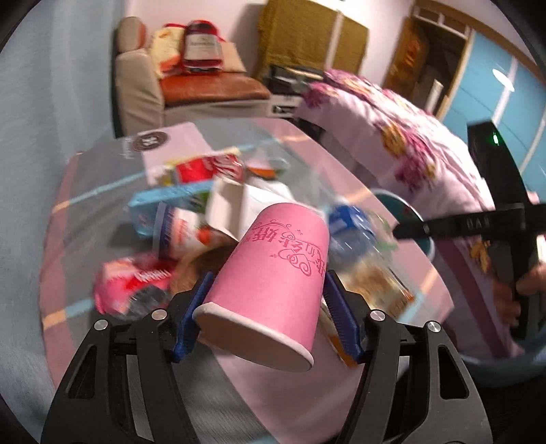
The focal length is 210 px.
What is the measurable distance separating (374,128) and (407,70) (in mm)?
3272

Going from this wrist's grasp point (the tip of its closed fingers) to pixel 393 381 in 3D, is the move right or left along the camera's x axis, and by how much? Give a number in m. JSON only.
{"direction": "right", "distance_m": 0.038}

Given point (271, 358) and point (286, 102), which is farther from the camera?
point (286, 102)

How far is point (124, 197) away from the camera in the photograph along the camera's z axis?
0.268 meters

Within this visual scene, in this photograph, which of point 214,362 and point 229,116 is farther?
point 229,116

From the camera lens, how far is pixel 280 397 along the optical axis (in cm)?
15.1

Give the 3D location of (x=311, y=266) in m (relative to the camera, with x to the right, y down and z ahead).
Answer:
(0.021, 0.020, 0.096)

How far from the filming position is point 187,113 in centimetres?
94.9

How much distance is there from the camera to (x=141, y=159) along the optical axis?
0.333 m

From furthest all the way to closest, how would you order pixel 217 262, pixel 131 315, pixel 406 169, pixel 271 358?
pixel 406 169 > pixel 217 262 > pixel 131 315 > pixel 271 358

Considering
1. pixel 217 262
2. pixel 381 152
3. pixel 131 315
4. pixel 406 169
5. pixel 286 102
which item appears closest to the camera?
pixel 131 315

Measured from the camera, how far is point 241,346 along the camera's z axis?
8.1 cm

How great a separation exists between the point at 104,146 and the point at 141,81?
64.0cm

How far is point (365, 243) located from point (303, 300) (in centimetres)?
17.3

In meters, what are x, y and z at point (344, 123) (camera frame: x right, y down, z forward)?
(0.292, -0.371, 0.687)

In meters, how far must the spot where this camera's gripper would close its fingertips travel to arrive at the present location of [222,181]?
0.122

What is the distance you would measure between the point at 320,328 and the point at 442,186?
1.811 ft

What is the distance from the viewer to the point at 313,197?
0.340 metres

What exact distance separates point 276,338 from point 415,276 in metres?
0.321

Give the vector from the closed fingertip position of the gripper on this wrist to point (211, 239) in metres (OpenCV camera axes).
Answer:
(-0.052, -0.019, 0.062)

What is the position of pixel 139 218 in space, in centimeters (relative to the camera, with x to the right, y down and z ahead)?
(-14.8, -0.5, 21.2)

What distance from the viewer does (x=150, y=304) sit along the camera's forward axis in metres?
0.154

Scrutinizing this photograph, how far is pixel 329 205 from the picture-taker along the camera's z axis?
335mm

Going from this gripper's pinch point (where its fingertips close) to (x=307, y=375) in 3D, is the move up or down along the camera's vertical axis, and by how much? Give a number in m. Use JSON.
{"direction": "down", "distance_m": 0.119}

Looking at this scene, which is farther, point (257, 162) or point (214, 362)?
point (257, 162)

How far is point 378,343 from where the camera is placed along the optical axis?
5.7 cm

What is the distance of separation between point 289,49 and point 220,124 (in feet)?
5.069
